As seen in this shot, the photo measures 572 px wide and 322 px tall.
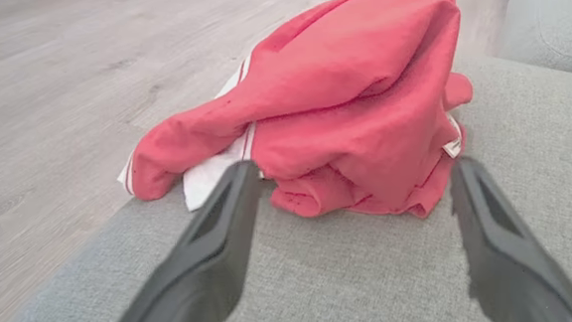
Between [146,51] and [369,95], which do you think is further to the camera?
[146,51]

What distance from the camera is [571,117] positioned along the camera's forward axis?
1.192ft

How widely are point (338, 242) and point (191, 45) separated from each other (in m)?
1.25

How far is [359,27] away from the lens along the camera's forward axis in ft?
0.91

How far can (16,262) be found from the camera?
0.76m

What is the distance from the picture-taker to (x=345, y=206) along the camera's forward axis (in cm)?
27.8

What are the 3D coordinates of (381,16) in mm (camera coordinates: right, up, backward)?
(56, 85, -277)

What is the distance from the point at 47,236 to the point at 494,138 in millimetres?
701

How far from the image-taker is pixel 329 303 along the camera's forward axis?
0.24 meters

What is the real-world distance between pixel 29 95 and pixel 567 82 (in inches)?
43.79

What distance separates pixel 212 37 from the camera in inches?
57.89

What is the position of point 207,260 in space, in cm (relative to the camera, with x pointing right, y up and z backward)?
(-1.2, -1.6, -8.2)

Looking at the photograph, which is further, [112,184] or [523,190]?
[112,184]

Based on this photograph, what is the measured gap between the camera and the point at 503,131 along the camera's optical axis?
1.142ft

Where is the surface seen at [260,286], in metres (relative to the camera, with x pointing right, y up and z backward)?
(-0.012, -0.062, -0.250)

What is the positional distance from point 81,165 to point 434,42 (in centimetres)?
82.4

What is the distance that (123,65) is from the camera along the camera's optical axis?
4.266 feet

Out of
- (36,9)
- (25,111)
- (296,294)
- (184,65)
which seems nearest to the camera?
(296,294)

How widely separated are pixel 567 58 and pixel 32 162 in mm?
924

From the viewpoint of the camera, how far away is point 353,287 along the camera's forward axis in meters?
0.24

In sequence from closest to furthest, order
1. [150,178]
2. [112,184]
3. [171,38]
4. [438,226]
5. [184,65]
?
1. [438,226]
2. [150,178]
3. [112,184]
4. [184,65]
5. [171,38]

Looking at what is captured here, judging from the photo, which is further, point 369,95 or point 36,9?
point 36,9

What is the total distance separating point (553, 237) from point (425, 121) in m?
0.10
